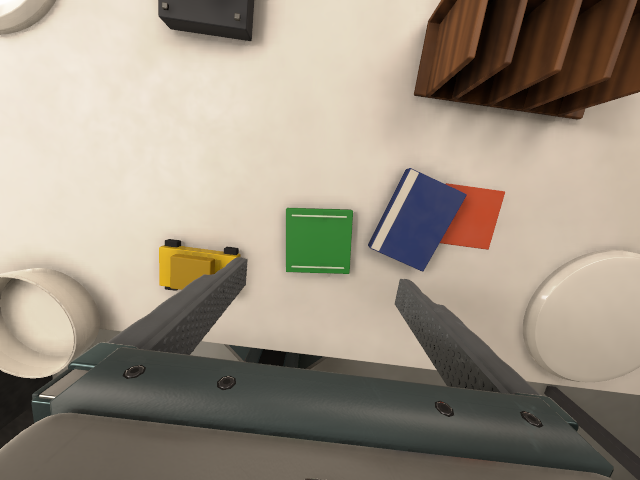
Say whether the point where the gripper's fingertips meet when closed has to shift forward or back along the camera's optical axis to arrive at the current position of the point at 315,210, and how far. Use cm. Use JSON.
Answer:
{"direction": "forward", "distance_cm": 18.5}

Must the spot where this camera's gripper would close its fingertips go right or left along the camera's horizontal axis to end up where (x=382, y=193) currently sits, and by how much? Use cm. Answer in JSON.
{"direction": "right", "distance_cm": 10.2}

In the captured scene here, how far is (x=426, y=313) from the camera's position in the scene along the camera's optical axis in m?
0.151

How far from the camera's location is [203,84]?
0.367 m

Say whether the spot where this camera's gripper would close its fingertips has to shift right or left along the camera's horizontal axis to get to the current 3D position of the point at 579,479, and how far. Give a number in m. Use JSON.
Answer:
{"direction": "right", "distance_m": 0.053}

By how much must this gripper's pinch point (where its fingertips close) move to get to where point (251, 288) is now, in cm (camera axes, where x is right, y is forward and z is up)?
(-12.6, 23.0, -5.2)

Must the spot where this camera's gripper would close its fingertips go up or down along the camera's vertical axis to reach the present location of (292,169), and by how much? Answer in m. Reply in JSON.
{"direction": "up", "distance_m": 0.151}

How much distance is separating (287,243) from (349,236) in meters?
0.104

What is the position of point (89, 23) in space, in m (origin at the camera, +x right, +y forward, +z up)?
(-0.337, 0.351, 0.316)

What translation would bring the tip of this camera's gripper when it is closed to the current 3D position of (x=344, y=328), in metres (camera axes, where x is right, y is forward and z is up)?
(0.044, 0.246, -0.131)

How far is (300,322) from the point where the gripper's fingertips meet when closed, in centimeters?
27.4

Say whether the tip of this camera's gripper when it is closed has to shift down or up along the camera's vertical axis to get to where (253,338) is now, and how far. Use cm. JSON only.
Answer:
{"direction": "down", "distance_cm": 15.2}

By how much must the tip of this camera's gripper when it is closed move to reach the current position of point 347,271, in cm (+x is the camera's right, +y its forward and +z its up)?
(4.5, 20.7, -1.8)

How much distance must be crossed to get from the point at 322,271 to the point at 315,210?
105 mm

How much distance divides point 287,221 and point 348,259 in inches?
4.74

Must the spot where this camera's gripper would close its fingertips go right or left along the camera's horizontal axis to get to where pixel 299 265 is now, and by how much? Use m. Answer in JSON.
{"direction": "left", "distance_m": 0.037}

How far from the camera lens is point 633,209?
401 millimetres

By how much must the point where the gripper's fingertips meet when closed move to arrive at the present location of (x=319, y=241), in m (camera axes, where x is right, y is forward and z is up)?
(-0.003, 0.196, 0.033)

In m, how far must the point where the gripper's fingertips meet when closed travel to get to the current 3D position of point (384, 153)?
0.271

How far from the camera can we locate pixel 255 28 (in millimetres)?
351
